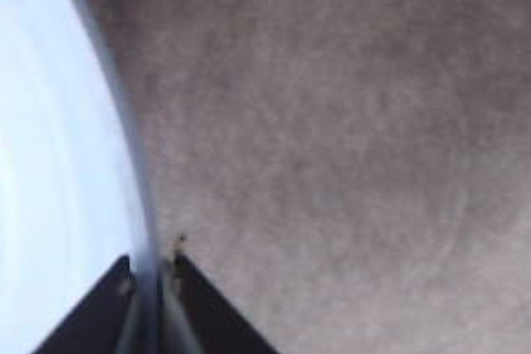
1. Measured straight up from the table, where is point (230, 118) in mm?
Measured up from the table, point (230, 118) is at 0 millimeters.
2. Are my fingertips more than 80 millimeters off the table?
yes
